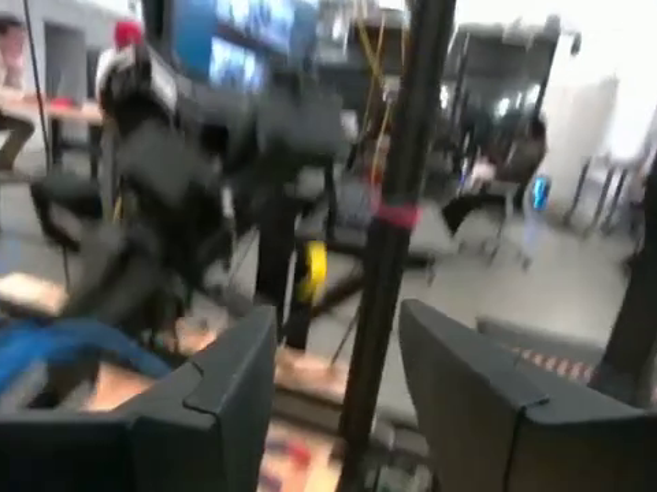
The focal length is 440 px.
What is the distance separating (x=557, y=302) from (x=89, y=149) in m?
3.590

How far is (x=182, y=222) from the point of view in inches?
9.76

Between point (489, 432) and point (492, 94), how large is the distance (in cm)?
455.3

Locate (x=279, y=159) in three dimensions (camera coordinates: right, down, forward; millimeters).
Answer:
(-31, -54, 275)

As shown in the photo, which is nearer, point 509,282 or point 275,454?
point 275,454

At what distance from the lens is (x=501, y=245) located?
468.3 cm

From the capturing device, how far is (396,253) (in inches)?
19.18

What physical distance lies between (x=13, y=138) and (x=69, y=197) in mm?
3372

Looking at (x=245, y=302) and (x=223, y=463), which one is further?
(x=245, y=302)

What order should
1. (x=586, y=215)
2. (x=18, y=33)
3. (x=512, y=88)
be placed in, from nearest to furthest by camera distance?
1. (x=18, y=33)
2. (x=512, y=88)
3. (x=586, y=215)

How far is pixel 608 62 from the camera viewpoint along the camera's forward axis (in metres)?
4.258

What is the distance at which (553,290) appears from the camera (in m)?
3.602

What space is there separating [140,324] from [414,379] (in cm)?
20.6

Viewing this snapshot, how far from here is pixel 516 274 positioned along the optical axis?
385.4cm

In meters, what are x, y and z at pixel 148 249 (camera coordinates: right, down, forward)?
(-0.110, 0.002, 0.262)

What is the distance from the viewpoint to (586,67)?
13.991ft

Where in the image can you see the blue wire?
(19, 362)

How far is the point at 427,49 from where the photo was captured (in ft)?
1.377
